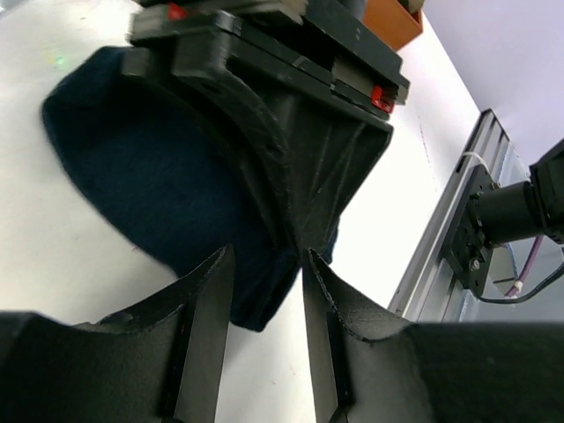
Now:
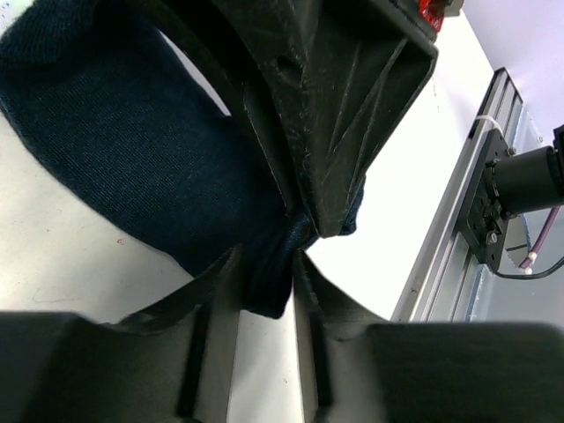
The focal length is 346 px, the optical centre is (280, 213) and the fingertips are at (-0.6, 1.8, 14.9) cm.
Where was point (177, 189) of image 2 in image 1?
[181, 212]
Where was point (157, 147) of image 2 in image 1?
[167, 177]
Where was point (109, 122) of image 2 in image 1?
[131, 154]
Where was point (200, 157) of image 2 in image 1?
[202, 188]
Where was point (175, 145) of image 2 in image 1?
[182, 177]
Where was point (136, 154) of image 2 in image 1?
[149, 181]
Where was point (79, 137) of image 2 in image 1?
[105, 164]
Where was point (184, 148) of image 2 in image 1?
[189, 180]
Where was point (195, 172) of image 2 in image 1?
[197, 200]
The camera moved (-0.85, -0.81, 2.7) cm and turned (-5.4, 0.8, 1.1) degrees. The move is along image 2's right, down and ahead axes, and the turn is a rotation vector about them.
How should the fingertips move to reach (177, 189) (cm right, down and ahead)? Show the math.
Match in image 1: (181, 212)
Lens distortion: small
With the camera's turn undone = (181, 212) rotated by (5.4, -0.8, -1.1) degrees = (175, 181)
Parallax in y = 181 - 189 = -8 px, too small to triangulate
Depth by eye ≈ 15.7 cm
Right of the camera = (x - centre x) · depth / focal length = (177 - 280) · 15.7 / 346 = -4.7 cm
Down from the camera = (y - centre y) · depth / focal length = (189 - 213) · 15.7 / 346 = -1.1 cm
From the fingertips = (right, down, depth) - fingertips = (-4.7, -1.1, 15.7) - (-0.6, 1.8, 14.9) = (-4.1, -2.9, 0.8) cm
Is that point where the fingertips would close? no
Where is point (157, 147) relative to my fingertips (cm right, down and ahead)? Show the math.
Match in image 1: (167, 177)
Lens distortion: small
With the camera's turn undone = (167, 177) rotated by (5.4, -0.8, -1.1) degrees = (159, 146)
Parallax in x = 159 - 157 = 2 px, too small to triangulate
Depth by eye ≈ 15.5 cm
Right of the camera = (x - centre x) · depth / focal length = (157 - 280) · 15.5 / 346 = -5.5 cm
Down from the camera = (y - centre y) · depth / focal length = (147 - 213) · 15.5 / 346 = -3.0 cm
From the fingertips = (right, down, depth) - fingertips = (-5.5, -3.0, 15.5) - (-0.6, 1.8, 14.9) = (-4.9, -4.8, 0.6) cm
Is that point where the fingertips would close? no
